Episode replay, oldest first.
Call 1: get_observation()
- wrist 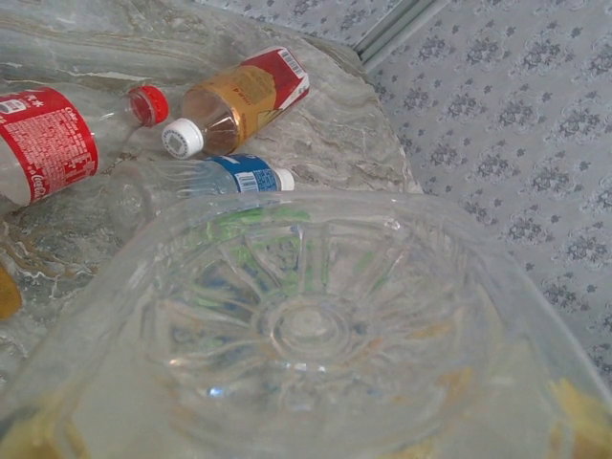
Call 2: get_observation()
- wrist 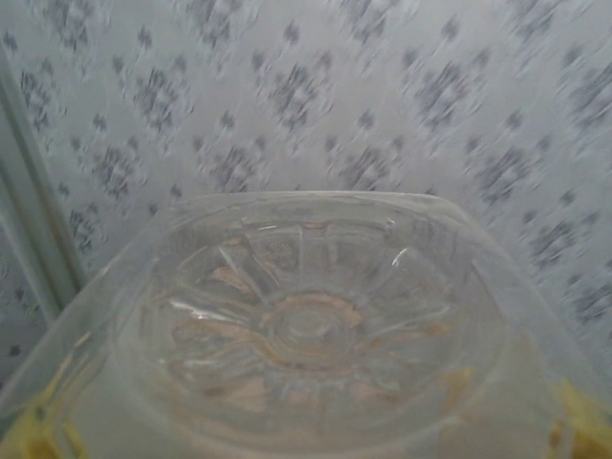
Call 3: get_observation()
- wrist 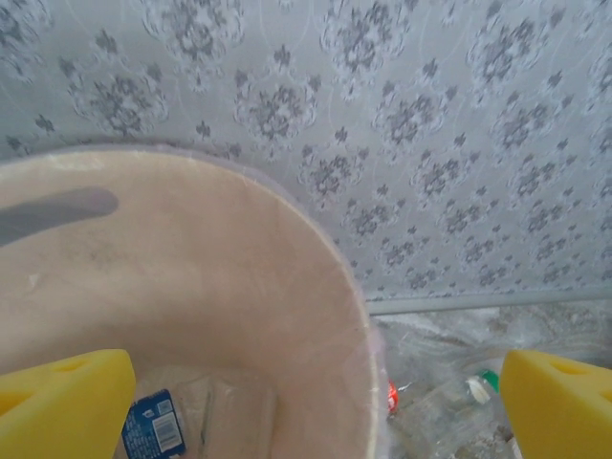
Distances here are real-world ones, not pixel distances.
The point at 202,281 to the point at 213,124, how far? 12.8 cm
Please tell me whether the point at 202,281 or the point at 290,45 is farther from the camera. the point at 202,281
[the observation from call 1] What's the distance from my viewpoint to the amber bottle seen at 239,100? 32.9 cm
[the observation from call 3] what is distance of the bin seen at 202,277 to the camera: 30.7 cm
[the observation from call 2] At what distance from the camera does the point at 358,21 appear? 27.3 cm
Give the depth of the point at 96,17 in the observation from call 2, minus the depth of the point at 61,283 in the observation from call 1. 4.3 cm
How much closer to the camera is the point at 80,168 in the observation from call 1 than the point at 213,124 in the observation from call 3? 6.1 cm
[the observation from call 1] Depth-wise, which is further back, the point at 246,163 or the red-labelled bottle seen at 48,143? the point at 246,163
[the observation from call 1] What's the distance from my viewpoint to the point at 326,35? 63.3 cm
